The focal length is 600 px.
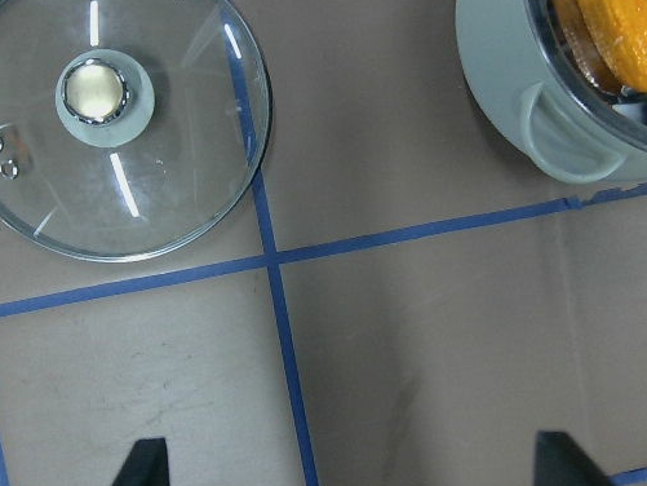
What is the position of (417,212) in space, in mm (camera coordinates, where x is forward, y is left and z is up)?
(486, -76, 25)

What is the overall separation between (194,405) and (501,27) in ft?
1.163

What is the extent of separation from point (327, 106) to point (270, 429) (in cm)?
26.3

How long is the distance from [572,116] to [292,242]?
222 mm

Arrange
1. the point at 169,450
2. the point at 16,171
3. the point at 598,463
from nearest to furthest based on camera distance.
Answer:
the point at 16,171
the point at 169,450
the point at 598,463

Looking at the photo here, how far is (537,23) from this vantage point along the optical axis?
35.1cm

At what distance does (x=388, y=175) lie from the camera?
1.580ft

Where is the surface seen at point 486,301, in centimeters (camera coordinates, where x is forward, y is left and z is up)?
(49.6, -13.3, -4.8)

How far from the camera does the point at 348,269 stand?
0.482 meters

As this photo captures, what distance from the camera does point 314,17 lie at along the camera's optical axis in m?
0.469

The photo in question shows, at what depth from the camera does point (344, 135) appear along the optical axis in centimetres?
47.6

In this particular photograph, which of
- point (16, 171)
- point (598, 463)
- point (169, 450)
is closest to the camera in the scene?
point (16, 171)

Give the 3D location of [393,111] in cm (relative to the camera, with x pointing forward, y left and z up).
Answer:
(47.9, -5.6, 10.5)

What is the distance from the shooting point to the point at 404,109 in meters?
0.480

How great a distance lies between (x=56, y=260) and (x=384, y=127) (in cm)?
27.9

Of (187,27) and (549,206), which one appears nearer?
(187,27)

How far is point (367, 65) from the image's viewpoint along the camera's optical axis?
0.475 meters

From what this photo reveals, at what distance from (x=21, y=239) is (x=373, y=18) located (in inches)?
12.85

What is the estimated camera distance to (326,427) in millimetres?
488

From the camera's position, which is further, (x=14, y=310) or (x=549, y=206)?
(x=549, y=206)

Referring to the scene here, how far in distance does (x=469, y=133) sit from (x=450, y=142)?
0.70 inches

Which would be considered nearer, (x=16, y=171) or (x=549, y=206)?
(x=16, y=171)

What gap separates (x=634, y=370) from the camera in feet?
1.681
